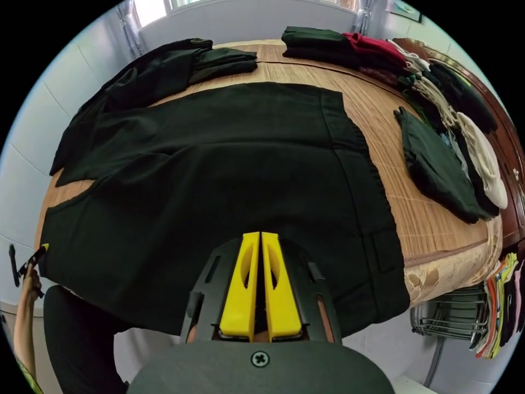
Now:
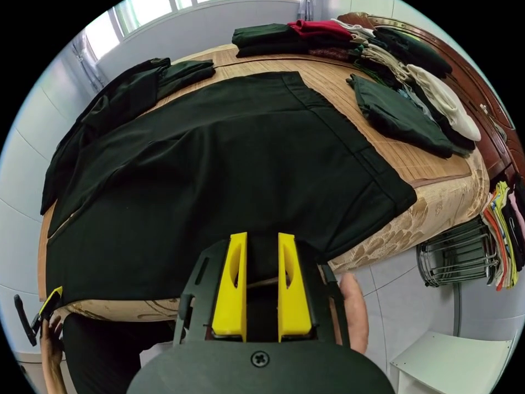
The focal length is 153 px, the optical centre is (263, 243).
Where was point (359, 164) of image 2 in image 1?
[390, 231]
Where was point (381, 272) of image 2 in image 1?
hidden
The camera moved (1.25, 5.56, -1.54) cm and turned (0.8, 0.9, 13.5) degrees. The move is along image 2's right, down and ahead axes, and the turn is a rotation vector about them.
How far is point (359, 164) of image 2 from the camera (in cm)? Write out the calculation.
Match in image 1: (390, 231)
Lens distortion: too large to triangulate
Depth ≈ 15.8 cm
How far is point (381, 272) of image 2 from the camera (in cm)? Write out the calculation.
Match in image 1: hidden, so can't triangulate
Depth ≈ 61.8 cm
